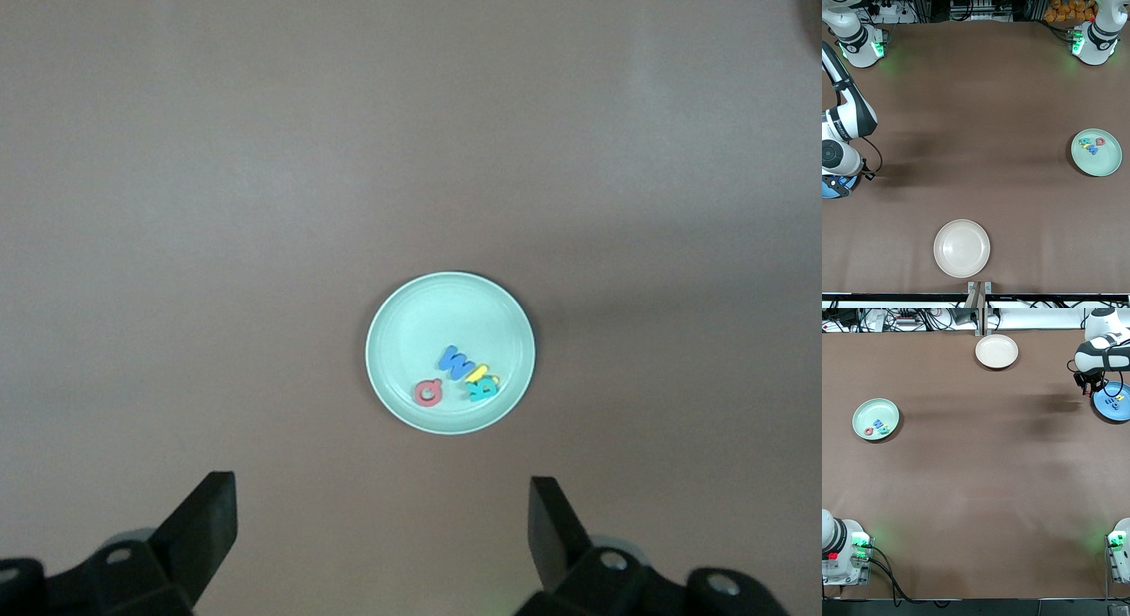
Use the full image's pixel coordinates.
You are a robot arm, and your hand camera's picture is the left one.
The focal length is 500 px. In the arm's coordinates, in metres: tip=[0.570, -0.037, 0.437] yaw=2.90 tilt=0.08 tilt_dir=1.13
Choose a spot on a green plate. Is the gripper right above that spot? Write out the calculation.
Green plate: at (411, 334)
Spot straight below the gripper: (411, 304)
Error right in the picture ≈ -0.001 m
Error up in the picture ≈ -0.036 m
Picture right, in the arm's axes = (cos(yaw), sin(yaw)) = (cos(2.90), sin(2.90)) = (-0.971, 0.239)
Picture up, in the arm's axes = (-sin(yaw), cos(yaw)) = (-0.239, -0.971)
Move = error right × picture right + error up × picture up = -0.001 × (-0.971, 0.239) + (-0.036) × (-0.239, -0.971) = (0.010, 0.035) m
Goal = tip + move = (0.570, -0.037) + (0.010, 0.035) = (0.580, -0.002) m
Length of the move = √(0.010² + 0.035²) = 0.036 m
Lined up (within 0.02 m)? 0.036 ≥ 0.02, so no
